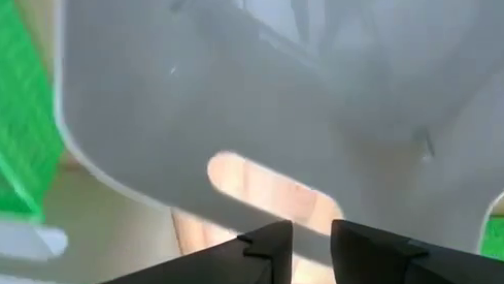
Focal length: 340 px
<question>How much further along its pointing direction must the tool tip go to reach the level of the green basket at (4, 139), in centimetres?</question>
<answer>2.9</answer>
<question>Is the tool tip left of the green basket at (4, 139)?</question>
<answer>No.</answer>
